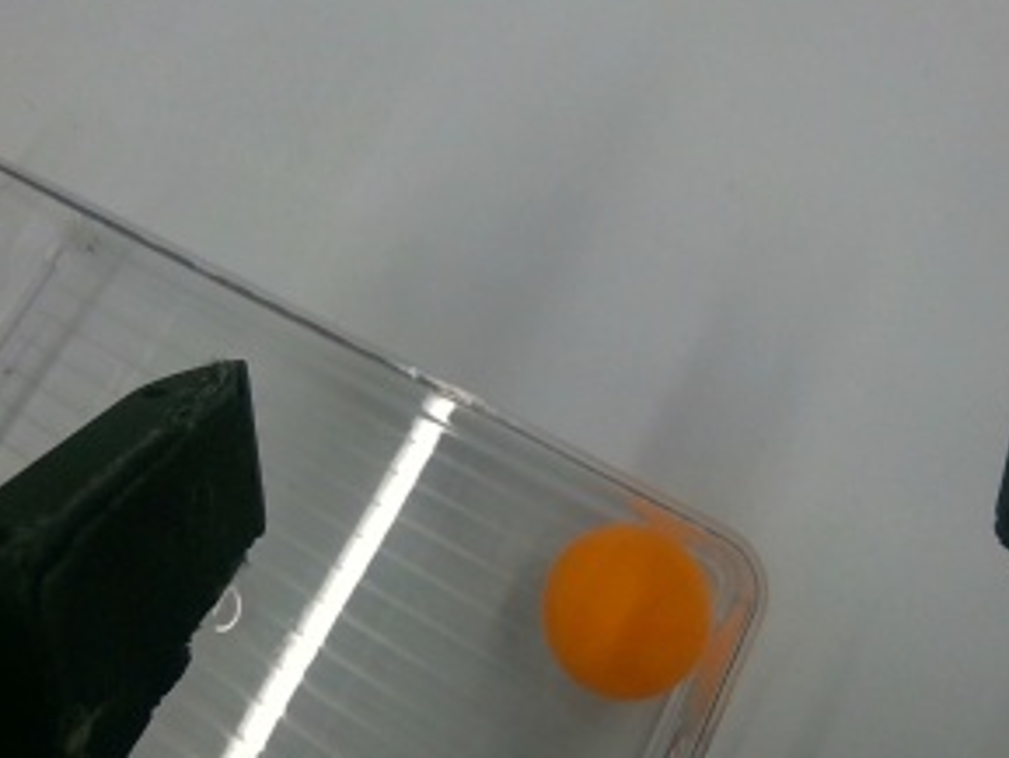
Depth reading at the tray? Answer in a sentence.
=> It's roughly 9.3 inches from the lens.
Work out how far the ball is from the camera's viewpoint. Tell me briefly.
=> About 6.7 inches from the camera.
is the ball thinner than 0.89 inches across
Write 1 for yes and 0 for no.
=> 0
